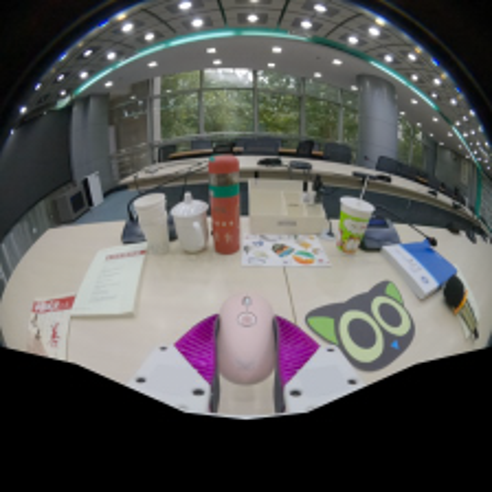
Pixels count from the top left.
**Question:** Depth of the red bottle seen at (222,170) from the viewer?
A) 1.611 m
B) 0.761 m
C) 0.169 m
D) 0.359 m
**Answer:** D

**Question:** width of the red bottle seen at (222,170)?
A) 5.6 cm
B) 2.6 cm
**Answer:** A

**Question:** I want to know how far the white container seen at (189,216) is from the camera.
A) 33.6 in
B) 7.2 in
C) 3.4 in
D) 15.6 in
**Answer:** D

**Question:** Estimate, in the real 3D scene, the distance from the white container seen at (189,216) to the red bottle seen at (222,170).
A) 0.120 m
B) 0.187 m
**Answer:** A

